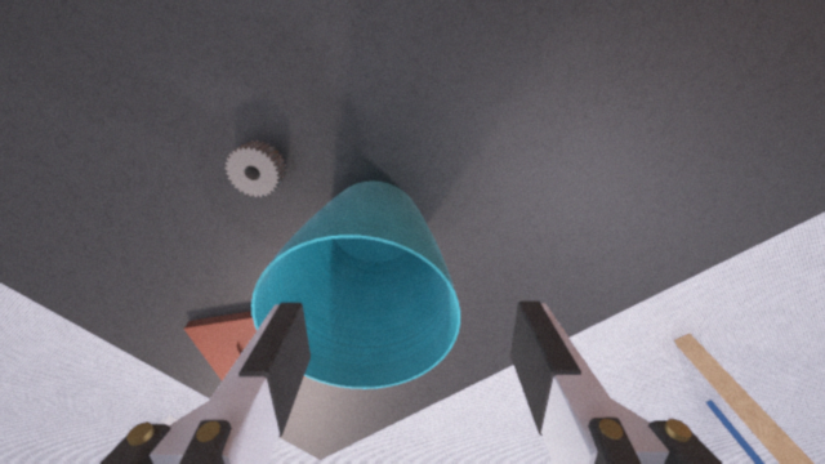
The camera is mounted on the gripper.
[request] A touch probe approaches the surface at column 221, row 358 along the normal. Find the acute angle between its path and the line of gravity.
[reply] 0°.
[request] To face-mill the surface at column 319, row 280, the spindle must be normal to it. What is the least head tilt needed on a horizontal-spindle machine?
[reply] 10°.
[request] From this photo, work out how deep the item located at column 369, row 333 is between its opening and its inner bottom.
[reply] 9.7 cm.
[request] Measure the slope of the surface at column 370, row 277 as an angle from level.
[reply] 78°.
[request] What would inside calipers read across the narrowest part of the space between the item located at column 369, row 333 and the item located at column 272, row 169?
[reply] 3.2 cm.
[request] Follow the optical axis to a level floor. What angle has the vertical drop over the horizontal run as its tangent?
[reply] 60°.
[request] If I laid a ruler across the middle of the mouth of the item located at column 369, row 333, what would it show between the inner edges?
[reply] 9.5 cm.
